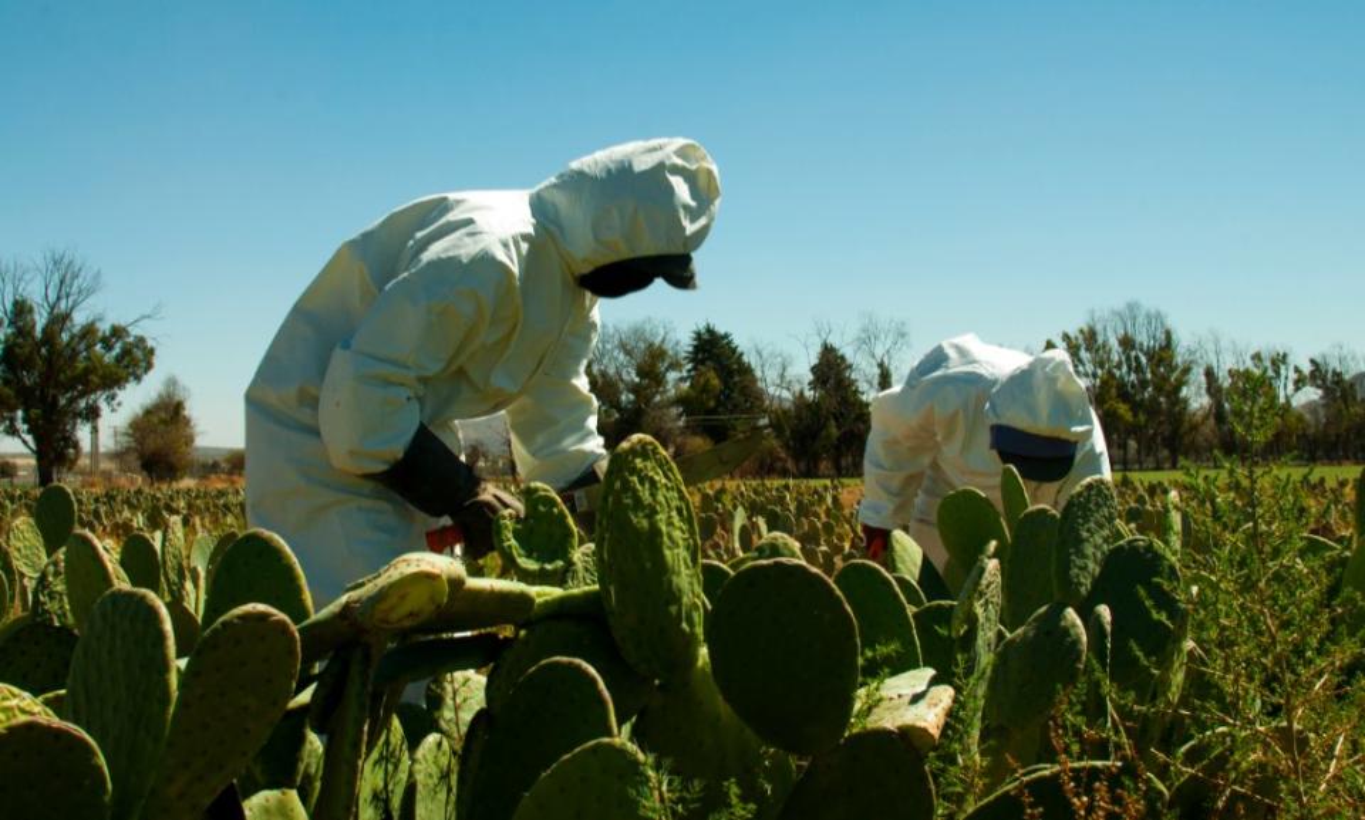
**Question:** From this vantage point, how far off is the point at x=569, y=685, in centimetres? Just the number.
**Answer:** 209.7

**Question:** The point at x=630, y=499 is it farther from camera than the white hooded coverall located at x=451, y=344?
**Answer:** nope

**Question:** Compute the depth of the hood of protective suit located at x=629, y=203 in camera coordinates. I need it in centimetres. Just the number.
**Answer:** 356.1

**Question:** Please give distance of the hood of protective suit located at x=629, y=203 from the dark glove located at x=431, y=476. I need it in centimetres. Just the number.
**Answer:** 58.6

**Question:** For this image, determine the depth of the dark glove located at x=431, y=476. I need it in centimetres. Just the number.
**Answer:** 348.1

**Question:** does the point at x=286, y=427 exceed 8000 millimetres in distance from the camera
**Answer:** nope

